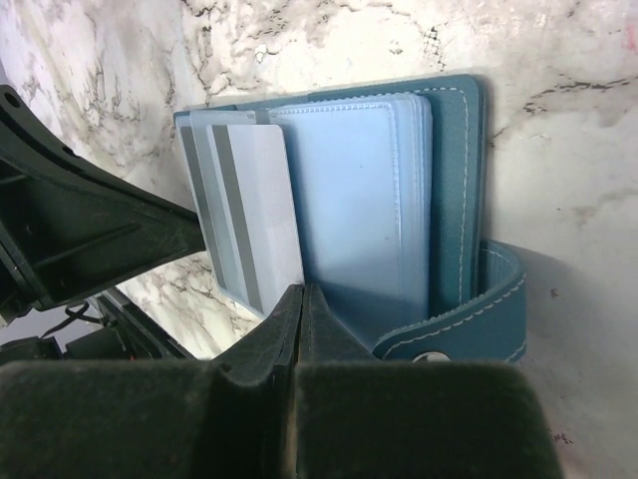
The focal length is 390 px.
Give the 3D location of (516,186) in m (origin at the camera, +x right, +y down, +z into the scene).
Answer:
(0.047, -0.013, 0.094)

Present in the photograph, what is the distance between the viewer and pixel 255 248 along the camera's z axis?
167 millimetres

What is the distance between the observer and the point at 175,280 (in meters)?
0.296

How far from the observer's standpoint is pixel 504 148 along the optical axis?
0.093m

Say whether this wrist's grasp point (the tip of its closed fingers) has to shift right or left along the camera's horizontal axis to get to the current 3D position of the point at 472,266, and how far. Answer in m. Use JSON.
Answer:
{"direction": "right", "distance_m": 0.045}

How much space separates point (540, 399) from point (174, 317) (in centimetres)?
28.9

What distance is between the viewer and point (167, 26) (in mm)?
185

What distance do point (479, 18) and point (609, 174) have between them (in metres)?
0.044

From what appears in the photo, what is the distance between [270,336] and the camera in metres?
0.093

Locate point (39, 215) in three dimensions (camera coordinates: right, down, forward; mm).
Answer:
(-130, -12, 178)

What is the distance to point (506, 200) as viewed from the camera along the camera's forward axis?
0.097 metres

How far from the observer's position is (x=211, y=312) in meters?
0.265

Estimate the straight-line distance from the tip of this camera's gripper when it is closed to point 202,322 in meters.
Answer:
0.162

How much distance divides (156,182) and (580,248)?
24.6 cm

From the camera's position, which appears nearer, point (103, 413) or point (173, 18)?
point (103, 413)

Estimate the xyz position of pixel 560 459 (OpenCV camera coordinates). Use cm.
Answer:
(6.8, 6.1, 10.9)

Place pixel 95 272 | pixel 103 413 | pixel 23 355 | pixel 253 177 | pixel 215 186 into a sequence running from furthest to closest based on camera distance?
pixel 23 355, pixel 95 272, pixel 215 186, pixel 253 177, pixel 103 413

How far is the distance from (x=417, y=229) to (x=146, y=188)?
23.1 cm

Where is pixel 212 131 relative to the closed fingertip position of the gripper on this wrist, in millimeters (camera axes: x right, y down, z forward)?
(-39, -65, 11)

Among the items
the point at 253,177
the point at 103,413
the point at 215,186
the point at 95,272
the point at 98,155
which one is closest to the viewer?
the point at 103,413

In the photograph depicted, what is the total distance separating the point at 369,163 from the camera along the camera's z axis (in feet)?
0.359

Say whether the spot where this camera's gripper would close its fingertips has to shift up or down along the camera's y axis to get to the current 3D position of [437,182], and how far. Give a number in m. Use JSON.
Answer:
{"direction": "up", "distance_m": 0.035}

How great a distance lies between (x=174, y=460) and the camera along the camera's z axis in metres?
0.029

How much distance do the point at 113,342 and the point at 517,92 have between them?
0.491 meters

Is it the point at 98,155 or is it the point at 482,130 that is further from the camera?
the point at 98,155

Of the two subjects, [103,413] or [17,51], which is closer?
[103,413]

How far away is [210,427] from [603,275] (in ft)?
0.295
